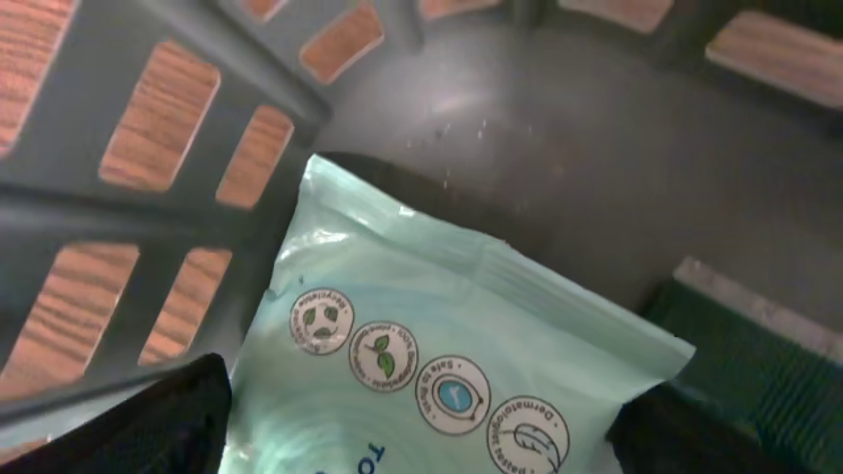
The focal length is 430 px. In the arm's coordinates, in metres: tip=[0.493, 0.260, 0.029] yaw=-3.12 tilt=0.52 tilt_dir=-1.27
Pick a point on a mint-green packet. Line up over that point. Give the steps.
Mint-green packet: at (435, 361)
Spot straight below the gripper: (421, 389)
Error right in the picture ≈ 0.004 m
Error up in the picture ≈ 0.009 m
Picture right, in the arm's axes = (cos(yaw), sin(yaw)) = (cos(-3.12), sin(-3.12)) = (-1.000, -0.022)
Picture up, in the arm's axes = (-sin(yaw), cos(yaw)) = (0.022, -1.000)
Move = error right * picture right + error up * picture up = 0.004 * (-1.000, -0.022) + 0.009 * (0.022, -1.000) = (-0.004, -0.009) m
New position = tip + move = (0.493, 0.260) + (-0.004, -0.009) = (0.489, 0.251) m
Length of the move = sqrt((-0.004)^2 + (-0.009)^2) = 0.010 m
Lined up before moving (within 0.02 m)? 0.010 < 0.02, so yes
